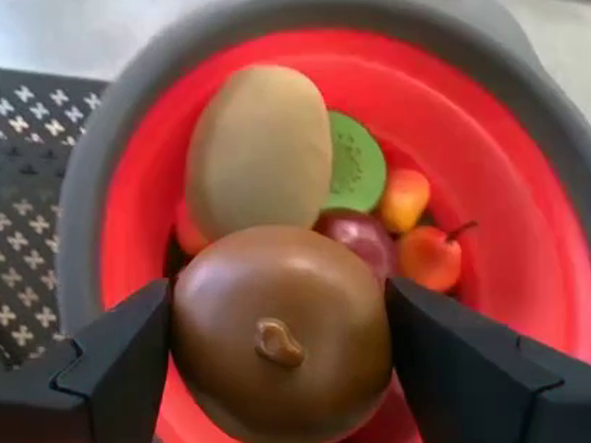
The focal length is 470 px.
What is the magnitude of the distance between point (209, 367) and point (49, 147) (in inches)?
6.44

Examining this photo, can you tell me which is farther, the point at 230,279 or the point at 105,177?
the point at 105,177

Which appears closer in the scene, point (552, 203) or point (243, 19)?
point (243, 19)

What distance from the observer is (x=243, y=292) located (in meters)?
0.084

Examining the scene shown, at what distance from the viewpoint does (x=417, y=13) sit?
0.616 feet

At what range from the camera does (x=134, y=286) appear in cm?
15.0

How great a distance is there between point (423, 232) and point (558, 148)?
62 millimetres

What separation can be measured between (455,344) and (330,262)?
2.6 centimetres

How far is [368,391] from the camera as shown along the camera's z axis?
0.288ft

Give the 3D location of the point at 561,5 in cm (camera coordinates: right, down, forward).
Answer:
(110.2, -90.6, 205.6)

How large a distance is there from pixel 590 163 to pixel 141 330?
0.184 metres

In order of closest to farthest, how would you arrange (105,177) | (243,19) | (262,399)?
1. (262,399)
2. (105,177)
3. (243,19)

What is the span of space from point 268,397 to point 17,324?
0.140 metres

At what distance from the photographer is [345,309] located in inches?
3.42

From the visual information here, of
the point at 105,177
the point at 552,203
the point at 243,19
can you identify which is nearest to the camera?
the point at 105,177

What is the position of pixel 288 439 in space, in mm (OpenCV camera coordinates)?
(-2, 39, 84)

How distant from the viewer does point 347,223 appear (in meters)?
0.166

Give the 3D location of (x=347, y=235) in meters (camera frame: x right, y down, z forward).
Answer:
(0.017, 0.005, 0.164)

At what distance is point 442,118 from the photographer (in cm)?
20.2

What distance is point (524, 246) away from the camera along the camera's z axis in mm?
195

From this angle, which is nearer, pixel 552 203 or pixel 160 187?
pixel 160 187

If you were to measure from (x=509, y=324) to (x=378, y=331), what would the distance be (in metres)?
0.118

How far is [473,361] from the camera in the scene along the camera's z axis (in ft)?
0.244
